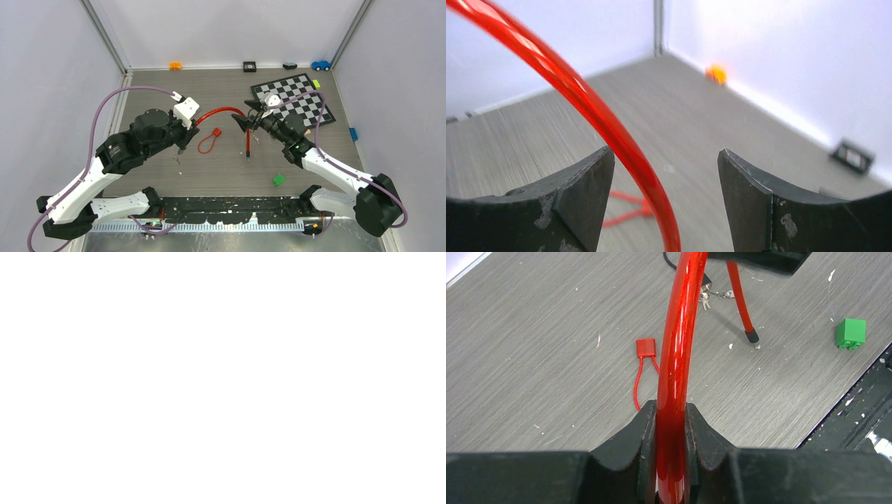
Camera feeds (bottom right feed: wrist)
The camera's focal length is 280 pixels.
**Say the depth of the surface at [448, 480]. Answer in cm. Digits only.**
3.3

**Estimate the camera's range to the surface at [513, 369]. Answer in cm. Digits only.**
52.4

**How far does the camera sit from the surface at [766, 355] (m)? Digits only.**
0.479

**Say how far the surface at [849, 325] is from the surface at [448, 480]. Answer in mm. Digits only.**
529

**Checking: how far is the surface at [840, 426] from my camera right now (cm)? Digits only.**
44.0

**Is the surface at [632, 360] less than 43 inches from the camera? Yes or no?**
Yes

